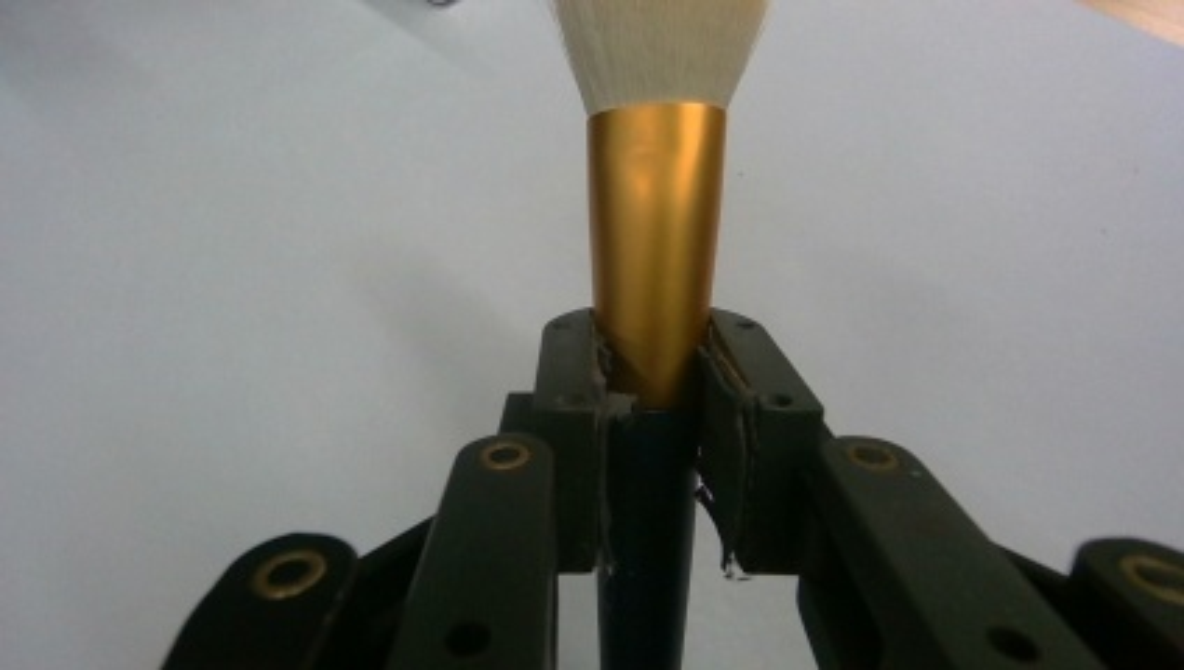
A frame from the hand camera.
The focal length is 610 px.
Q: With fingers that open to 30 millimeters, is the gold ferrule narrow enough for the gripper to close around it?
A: Yes.
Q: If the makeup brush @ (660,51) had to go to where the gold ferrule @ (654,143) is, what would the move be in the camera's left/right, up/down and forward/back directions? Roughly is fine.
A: Left by 0 millimeters, then down by 11 millimeters, then forward by 2 millimeters.
